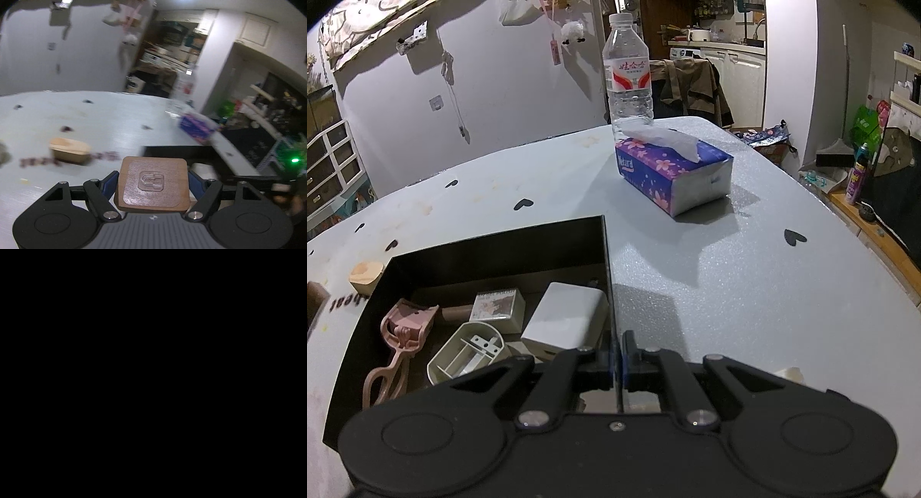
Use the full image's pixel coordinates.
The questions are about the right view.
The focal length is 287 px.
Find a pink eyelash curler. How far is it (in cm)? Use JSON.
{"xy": [403, 345], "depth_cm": 16.7}
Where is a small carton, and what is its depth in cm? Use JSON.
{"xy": [497, 308], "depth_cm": 20.3}
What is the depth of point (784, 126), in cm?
130.5
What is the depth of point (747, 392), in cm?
6.2
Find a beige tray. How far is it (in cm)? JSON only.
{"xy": [468, 358], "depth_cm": 18.6}
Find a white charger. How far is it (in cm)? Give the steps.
Location: (566, 320)
Edge pixels: (533, 313), (601, 334)
Span in pixels = √((601 - 533)² + (334 - 313)²) = 71 px
Actual span ≈ 4.9 cm
Depth = focal length · actual span / span in pixels = 287 · 4.9 / 71 = 19.8 cm
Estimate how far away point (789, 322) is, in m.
0.19
